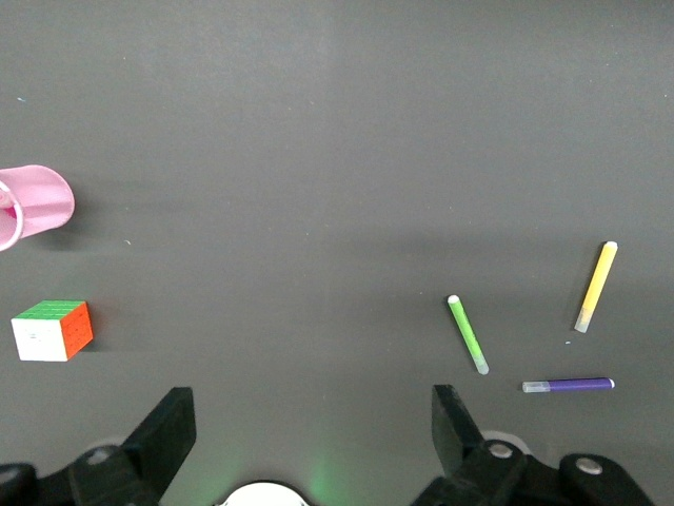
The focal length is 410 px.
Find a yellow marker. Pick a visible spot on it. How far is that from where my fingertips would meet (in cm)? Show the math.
Where the fingertips would meet: at (314, 412), depth ≈ 16.4 cm
Yellow marker: at (609, 248), depth ≈ 53.5 cm
Ahead = object depth - fingertip depth = 53.5 - 16.4 = 37.1 cm
Right of the fingertips ≈ 36.6 cm
Down from the fingertips ≈ -7.4 cm
Total distance = √(ahead² + right² + down²) = √(37.1² + 36.6² + (-7.4)²) = 52.6 cm
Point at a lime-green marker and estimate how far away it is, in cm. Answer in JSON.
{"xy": [455, 303], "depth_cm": 55.8}
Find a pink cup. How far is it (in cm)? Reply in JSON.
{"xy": [36, 197], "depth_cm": 46.0}
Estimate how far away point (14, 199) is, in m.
0.427
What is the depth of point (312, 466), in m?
0.659
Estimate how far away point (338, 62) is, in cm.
47.4
